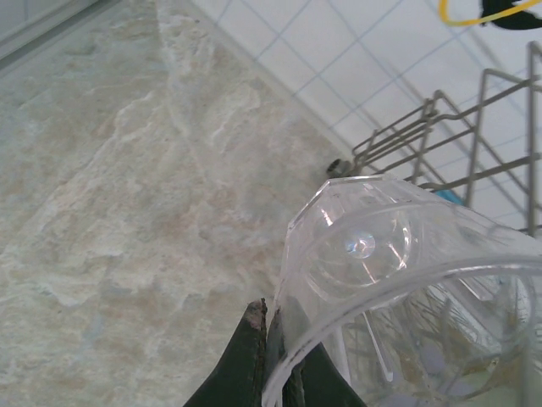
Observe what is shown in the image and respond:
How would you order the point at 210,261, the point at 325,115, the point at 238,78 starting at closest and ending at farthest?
the point at 210,261 → the point at 238,78 → the point at 325,115

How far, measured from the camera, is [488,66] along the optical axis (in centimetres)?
36.4

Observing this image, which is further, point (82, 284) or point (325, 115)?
point (325, 115)

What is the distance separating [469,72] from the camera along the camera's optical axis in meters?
0.38

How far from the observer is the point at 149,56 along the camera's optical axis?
0.36 m

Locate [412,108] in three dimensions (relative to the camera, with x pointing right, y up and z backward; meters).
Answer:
(0.189, 0.127, -0.437)

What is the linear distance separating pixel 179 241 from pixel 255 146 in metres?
0.15

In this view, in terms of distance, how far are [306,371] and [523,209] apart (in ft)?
1.85

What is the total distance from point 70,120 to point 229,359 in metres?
0.31

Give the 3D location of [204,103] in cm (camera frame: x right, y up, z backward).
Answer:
(-7.6, 11.7, -38.3)

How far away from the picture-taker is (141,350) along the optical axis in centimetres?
27.2

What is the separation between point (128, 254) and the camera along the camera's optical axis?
0.29m

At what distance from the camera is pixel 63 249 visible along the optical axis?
0.871 ft

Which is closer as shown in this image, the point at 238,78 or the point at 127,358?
the point at 127,358

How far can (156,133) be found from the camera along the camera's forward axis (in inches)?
13.35

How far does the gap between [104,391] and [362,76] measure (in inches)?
17.08

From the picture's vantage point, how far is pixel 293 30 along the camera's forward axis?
1.375ft

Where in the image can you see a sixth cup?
(398, 280)
